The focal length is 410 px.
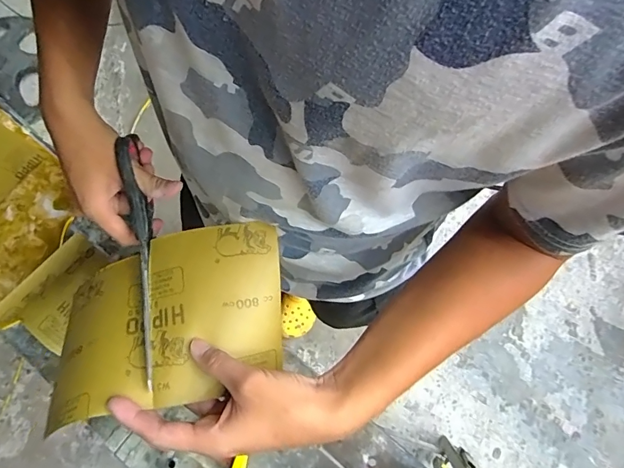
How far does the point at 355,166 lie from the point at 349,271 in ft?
0.634

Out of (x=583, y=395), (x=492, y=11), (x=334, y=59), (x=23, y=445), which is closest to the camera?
(x=492, y=11)

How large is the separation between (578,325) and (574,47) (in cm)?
138.5

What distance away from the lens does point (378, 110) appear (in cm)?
18.7

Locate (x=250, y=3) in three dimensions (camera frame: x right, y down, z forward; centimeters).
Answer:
(-3.0, -10.9, 19.0)

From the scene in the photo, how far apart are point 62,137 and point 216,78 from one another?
0.570 feet

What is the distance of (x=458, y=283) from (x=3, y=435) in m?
1.374

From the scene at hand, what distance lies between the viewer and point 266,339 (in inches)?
13.64

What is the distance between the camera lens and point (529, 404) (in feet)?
3.976

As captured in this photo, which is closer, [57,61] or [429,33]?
[429,33]

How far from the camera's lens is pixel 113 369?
0.306 m

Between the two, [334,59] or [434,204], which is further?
[434,204]

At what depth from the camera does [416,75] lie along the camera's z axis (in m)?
0.167

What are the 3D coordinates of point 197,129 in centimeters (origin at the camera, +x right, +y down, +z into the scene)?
(-8.3, -7.6, 28.9)

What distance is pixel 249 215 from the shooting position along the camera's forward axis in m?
0.339

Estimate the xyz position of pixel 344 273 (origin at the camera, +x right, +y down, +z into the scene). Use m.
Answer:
(0.032, 0.040, 0.423)

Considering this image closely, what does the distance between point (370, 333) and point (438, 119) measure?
0.631 feet

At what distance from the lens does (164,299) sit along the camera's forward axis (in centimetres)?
33.1

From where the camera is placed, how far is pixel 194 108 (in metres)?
0.276

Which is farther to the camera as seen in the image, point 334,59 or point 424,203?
point 424,203

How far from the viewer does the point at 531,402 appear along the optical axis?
121.2cm

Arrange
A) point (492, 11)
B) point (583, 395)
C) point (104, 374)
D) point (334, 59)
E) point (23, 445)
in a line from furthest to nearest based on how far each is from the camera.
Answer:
point (583, 395) → point (23, 445) → point (104, 374) → point (334, 59) → point (492, 11)

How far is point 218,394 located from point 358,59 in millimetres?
261
